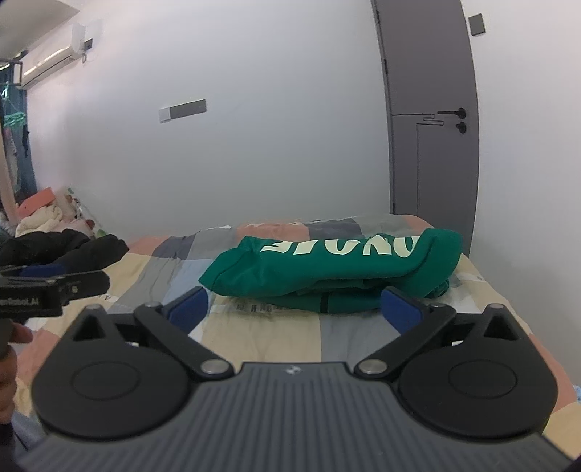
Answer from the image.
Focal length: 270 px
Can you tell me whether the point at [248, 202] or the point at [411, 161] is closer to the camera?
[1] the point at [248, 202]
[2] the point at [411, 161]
2
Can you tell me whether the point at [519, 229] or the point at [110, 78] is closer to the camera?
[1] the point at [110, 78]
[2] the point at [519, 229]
2
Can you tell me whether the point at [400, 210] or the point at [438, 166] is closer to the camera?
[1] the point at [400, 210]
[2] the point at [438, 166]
2
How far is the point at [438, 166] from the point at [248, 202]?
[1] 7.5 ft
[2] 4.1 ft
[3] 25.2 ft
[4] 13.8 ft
2
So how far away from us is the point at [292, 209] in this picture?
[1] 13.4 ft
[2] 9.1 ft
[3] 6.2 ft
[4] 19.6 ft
3
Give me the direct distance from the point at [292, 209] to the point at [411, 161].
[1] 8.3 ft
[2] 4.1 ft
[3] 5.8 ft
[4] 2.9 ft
4
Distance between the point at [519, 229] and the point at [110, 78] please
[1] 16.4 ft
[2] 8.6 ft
2
